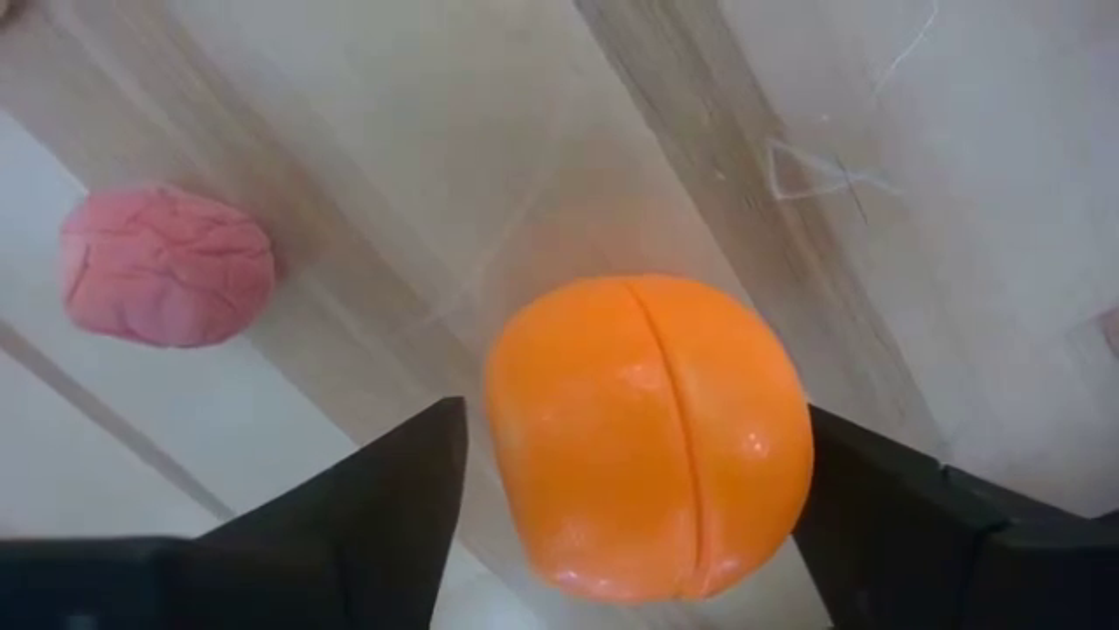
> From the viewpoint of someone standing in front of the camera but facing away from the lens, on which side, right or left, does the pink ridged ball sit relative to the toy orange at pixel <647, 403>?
left
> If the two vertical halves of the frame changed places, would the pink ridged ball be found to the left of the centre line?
no
